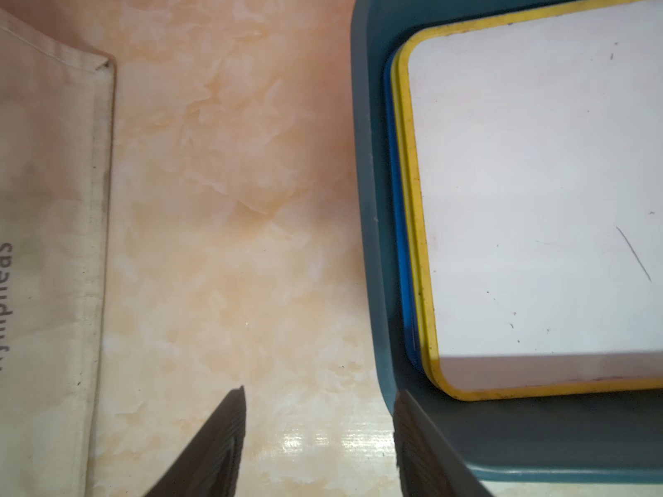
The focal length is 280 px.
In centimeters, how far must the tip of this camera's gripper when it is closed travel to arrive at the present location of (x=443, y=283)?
10.9

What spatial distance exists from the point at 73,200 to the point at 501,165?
29.9cm

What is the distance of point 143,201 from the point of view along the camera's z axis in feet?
0.70

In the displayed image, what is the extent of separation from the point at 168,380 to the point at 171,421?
29 millimetres

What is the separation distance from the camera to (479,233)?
0.17 m

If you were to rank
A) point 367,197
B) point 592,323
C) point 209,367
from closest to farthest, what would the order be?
point 367,197, point 592,323, point 209,367

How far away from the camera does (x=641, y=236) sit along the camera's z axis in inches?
6.61

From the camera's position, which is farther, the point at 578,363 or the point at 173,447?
the point at 173,447

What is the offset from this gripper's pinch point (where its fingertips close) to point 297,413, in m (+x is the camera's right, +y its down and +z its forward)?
(-0.022, 0.065, 0.110)

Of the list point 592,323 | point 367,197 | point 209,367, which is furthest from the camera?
point 209,367

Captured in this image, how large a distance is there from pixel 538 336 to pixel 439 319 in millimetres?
57

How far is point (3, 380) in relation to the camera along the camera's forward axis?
17.2 centimetres

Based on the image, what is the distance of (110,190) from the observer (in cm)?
21.4

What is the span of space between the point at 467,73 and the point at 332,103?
8.9 centimetres

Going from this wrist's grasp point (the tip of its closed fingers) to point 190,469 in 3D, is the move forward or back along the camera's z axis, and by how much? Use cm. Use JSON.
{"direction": "back", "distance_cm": 3.5}

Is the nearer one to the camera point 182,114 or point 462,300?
point 462,300

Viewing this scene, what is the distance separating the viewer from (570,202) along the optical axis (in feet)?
0.56

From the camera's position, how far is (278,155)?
0.21m

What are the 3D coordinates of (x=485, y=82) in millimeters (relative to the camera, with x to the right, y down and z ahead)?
(93, -95, 172)

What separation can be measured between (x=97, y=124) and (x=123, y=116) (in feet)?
0.07

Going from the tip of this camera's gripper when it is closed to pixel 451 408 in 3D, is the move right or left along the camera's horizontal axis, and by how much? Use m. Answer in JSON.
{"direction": "right", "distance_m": 0.072}

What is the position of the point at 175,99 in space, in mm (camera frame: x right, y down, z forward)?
(-123, -110, 212)

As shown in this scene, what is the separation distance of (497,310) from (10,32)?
0.35m

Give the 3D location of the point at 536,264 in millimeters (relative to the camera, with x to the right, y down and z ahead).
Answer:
(121, 9, 171)

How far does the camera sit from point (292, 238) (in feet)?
0.68

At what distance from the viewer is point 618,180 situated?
169 mm

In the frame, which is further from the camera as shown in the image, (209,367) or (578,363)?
(209,367)
